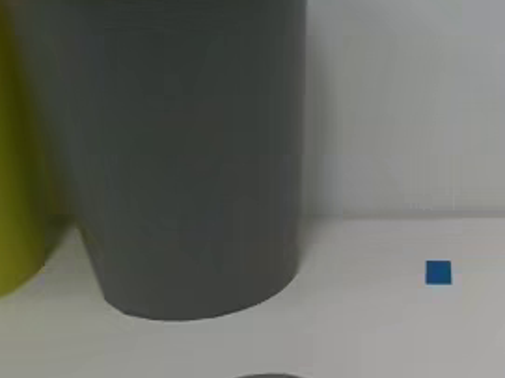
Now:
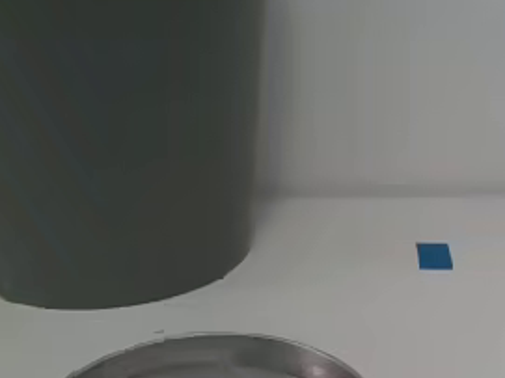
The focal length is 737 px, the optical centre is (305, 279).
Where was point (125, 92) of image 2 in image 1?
[206, 174]
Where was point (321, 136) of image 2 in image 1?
[354, 172]
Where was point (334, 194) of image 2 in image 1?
[366, 216]
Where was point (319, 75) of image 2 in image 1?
[351, 126]
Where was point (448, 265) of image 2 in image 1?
[448, 280]
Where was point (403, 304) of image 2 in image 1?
[408, 314]
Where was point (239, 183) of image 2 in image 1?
[288, 224]
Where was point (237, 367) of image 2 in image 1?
out of view
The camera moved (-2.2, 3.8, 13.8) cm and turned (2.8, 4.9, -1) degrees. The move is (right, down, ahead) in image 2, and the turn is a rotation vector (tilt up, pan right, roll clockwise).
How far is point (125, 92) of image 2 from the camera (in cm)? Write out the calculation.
Match in image 1: (206, 174)
Lens distortion: small
Without the rotation = (206, 174) rotated by (-2.8, -4.9, 1) degrees = (143, 207)
Parallax in y = 207 - 92 = 115 px
Pixels from centre = 207 - 279 = -72 px
Depth = (focal length * move down - pixels from centre * move ahead) / parallax = (737 * 3.8 - (-72) * 13.8) / 115 = (2800.6 - (-993.6)) / 115 = 3794.2 / 115 = 33.0 cm
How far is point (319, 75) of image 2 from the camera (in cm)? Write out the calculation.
Match in image 1: (351, 126)
Lens distortion: small
Without the rotation = (351, 126) rotated by (-2.8, -4.9, 1) degrees = (290, 164)
Parallax in y = 164 - 75 = 89 px
Pixels from centre = 164 - 279 = -115 px
Depth = (focal length * move down - pixels from centre * move ahead) / parallax = (737 * 3.8 - (-115) * 13.8) / 89 = (2800.6 - (-1587)) / 89 = 4387.6 / 89 = 49.3 cm
